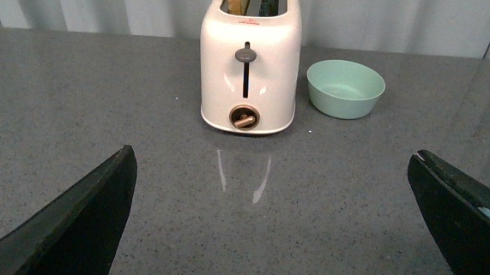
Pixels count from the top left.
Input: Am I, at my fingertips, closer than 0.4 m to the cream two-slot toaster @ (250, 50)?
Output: yes
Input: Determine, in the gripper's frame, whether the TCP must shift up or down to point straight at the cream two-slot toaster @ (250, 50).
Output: down
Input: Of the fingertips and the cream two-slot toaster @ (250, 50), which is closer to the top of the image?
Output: the cream two-slot toaster @ (250, 50)
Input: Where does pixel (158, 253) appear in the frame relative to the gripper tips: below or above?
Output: below
